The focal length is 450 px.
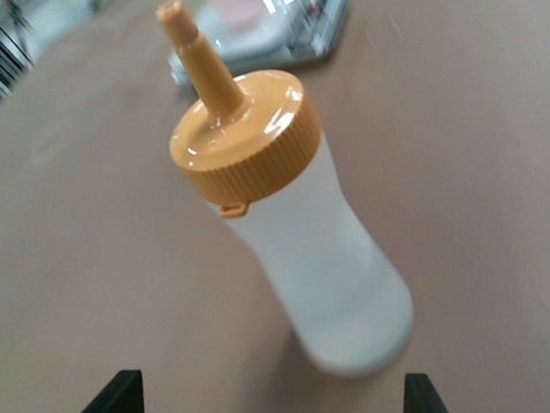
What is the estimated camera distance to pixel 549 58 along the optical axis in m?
0.338

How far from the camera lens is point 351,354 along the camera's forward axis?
229mm

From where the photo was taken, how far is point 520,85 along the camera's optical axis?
332 millimetres

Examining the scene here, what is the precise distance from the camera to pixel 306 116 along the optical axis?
5.92 inches

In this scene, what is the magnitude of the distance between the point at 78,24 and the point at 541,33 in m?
0.859

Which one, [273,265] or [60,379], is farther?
[60,379]

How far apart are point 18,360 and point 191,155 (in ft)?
1.025

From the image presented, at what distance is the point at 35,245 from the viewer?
0.467m

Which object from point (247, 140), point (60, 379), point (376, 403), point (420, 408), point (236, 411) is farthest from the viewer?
point (60, 379)

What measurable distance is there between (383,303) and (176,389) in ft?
0.500

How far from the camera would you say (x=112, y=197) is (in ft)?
1.529

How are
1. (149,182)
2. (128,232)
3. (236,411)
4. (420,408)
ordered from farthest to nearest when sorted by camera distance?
(149,182)
(128,232)
(236,411)
(420,408)

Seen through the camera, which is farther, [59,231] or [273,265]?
[59,231]

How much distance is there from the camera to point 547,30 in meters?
0.359

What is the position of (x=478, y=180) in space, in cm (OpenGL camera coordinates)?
(13.8, 1.8, -29.3)

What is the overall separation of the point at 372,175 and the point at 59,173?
1.289 ft

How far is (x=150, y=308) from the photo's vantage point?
34.3 cm

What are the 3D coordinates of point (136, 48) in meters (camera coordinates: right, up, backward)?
(-0.213, 0.244, -0.711)

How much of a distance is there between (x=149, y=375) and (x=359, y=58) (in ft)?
1.127

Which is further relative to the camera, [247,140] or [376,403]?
[376,403]

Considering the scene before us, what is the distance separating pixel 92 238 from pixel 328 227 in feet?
1.065

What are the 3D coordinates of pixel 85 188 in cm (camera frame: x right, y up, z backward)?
(-20.6, 2.0, -50.1)

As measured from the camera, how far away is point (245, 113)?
0.503ft
